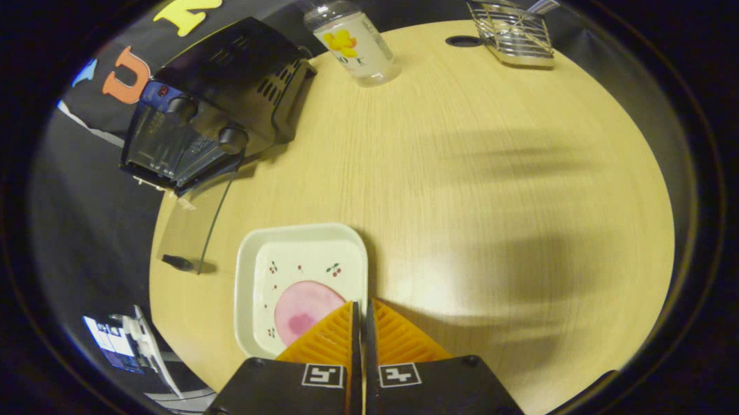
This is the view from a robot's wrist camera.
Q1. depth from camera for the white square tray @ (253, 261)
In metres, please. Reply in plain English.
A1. 0.19m from the camera.

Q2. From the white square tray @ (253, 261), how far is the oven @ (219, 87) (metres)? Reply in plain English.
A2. Best guess: 0.20m.

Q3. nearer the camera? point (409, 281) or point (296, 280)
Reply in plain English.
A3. Looks like point (409, 281).

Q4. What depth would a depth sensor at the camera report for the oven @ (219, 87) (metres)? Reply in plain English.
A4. The oven @ (219, 87) sits about 0.15m away.

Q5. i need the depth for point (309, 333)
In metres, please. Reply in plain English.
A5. 0.10m or so.

